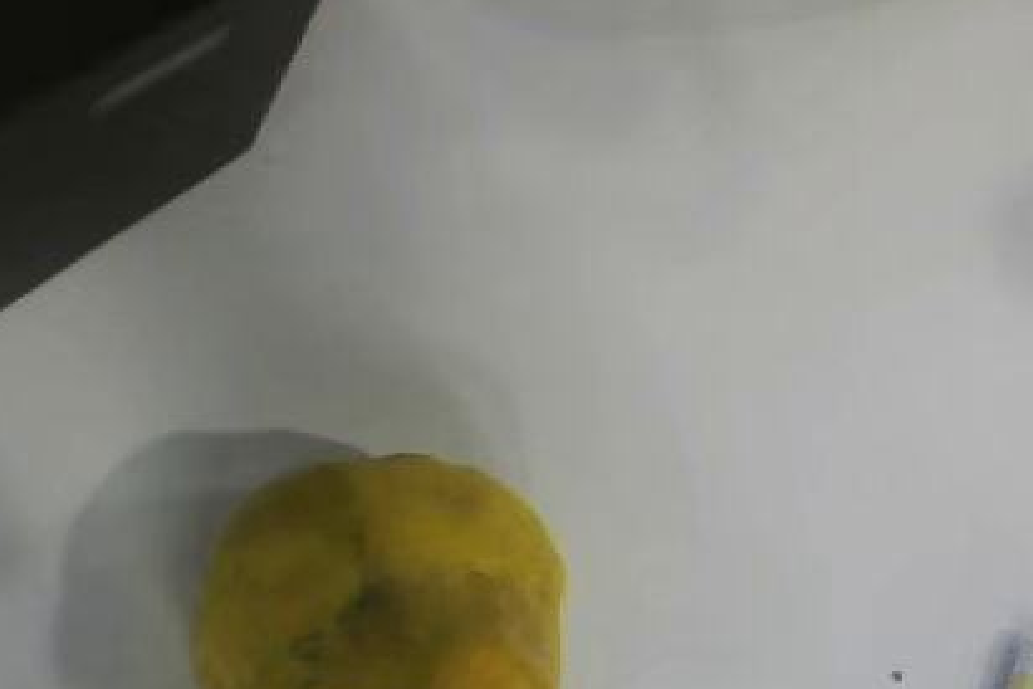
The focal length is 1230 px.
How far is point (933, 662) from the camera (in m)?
0.325
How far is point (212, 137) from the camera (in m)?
0.221
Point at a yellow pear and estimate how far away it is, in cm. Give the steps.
Pixel: (388, 589)
Edge pixels: (193, 645), (560, 664)
Span in pixels = √((560 - 193)² + (664 - 645)²) = 367 px
Physical span ≈ 6.3 cm
Depth = focal length · physical span / span in pixels = 1230 · 6.3 / 367 = 21.1 cm
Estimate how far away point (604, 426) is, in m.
0.288
